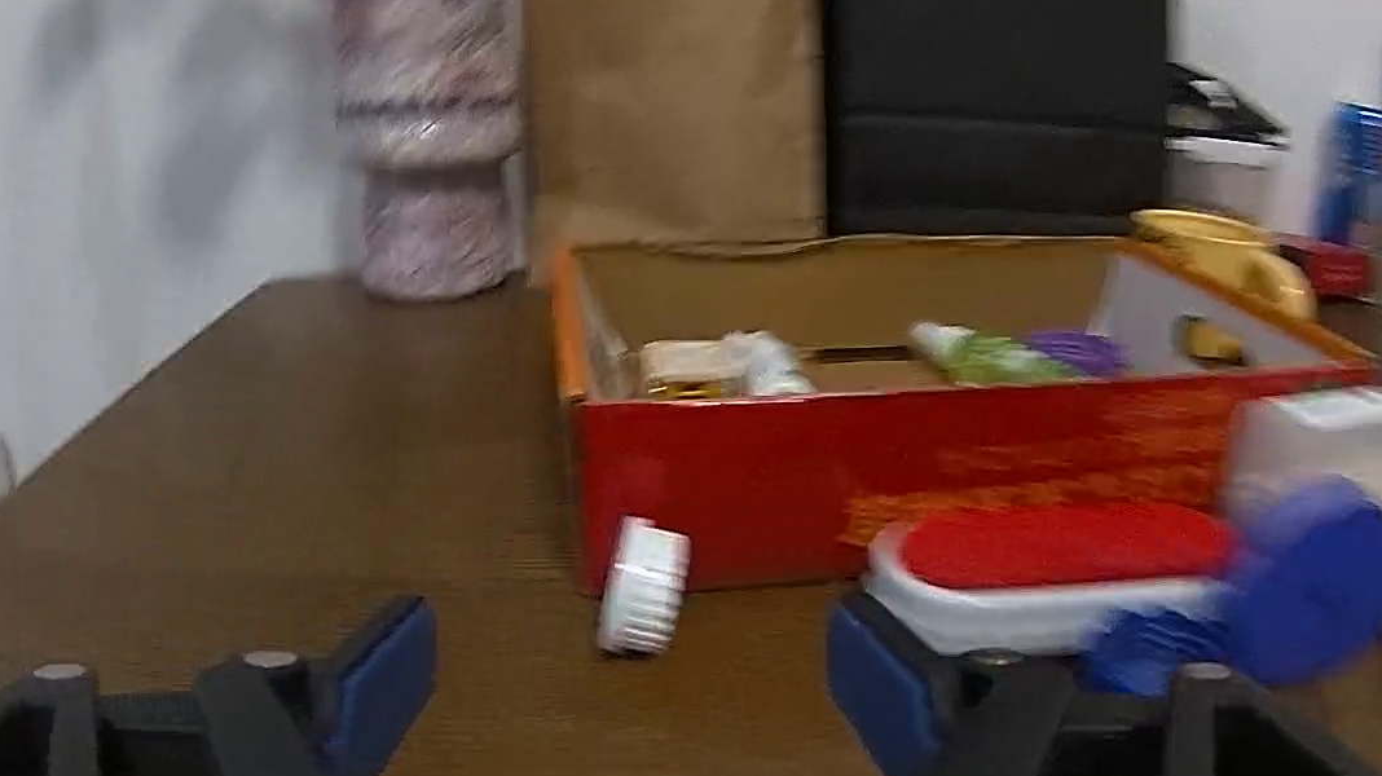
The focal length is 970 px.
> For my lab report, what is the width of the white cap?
2.1 cm.
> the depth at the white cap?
26.2 cm.
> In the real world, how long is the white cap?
3.8 cm.
